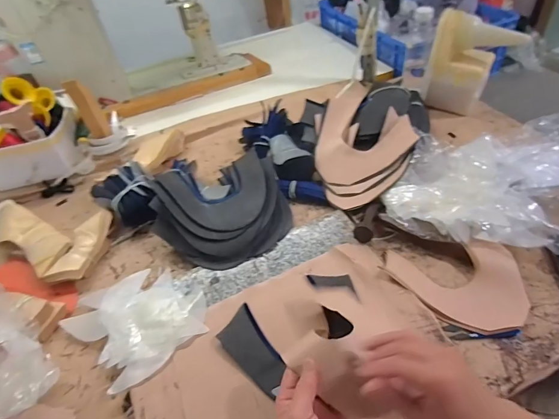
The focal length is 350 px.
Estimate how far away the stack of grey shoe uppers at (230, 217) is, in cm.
62.8
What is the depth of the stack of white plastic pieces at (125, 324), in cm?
52.8
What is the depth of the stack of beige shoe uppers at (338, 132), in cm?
71.6
